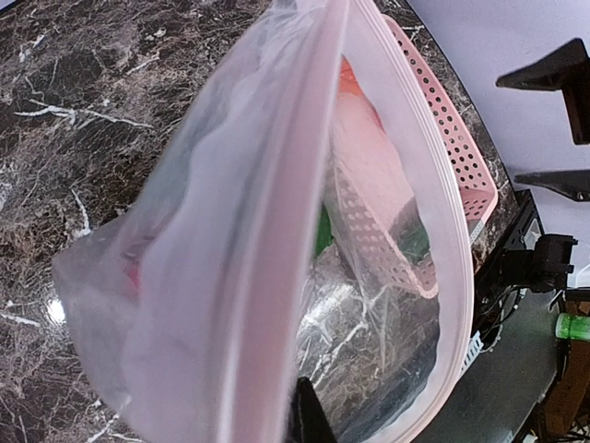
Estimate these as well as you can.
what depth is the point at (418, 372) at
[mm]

402 millimetres

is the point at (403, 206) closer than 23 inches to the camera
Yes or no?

Yes

